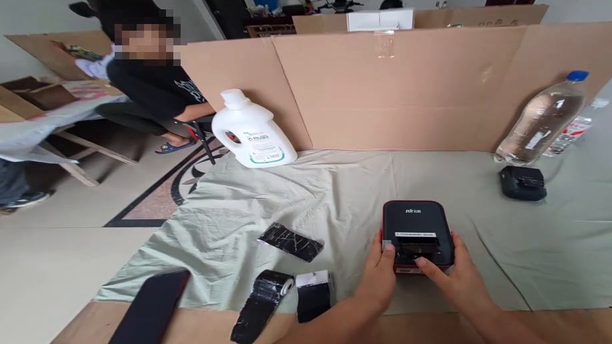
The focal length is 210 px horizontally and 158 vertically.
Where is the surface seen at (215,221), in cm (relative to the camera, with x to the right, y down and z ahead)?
(-21.8, 16.8, 63.3)

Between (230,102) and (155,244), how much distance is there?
0.49m

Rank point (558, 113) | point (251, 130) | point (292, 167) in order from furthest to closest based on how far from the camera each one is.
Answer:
point (292, 167) > point (251, 130) > point (558, 113)

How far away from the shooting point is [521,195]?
390mm

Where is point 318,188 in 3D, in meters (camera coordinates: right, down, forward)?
(0.040, 0.061, 0.616)

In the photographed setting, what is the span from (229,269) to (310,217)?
0.679 feet

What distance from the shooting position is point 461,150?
0.59 meters

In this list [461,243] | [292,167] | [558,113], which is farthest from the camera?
[292,167]

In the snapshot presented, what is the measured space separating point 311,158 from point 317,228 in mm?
340

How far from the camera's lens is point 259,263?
19.03 inches

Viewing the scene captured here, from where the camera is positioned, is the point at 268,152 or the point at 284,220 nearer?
the point at 284,220

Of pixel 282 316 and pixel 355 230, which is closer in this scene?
pixel 282 316

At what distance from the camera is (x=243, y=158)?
0.74 meters

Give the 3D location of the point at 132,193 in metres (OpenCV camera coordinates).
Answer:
(-1.114, 0.194, 1.835)

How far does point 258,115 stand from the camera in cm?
61.2

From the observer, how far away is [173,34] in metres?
1.39

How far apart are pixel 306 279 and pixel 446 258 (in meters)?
0.26

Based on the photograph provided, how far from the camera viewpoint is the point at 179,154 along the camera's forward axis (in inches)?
81.64

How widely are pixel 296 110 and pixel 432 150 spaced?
467 millimetres

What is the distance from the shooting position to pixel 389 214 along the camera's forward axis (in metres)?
0.38

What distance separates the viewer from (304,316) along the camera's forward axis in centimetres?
36.0

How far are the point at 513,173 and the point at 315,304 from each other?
0.59 m

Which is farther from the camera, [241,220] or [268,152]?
[268,152]
